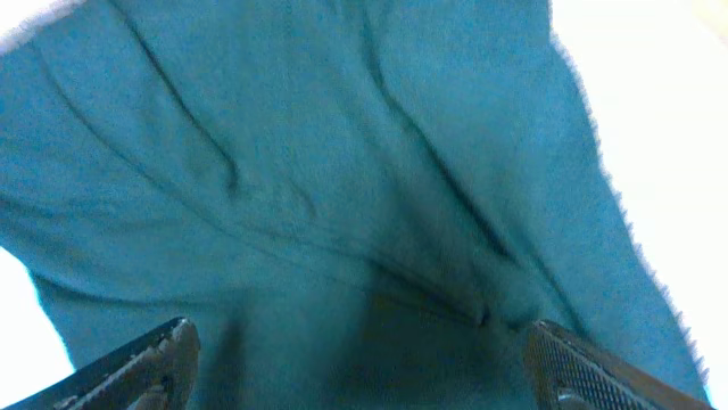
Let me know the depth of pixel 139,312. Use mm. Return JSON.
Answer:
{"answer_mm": 130}
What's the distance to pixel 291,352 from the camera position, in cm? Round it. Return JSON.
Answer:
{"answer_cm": 13}
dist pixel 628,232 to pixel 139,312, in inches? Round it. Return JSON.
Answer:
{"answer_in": 7}
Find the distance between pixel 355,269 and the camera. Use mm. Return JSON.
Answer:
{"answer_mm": 136}
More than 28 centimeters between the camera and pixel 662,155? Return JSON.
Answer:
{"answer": false}
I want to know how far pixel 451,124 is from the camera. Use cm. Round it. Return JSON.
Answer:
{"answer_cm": 15}
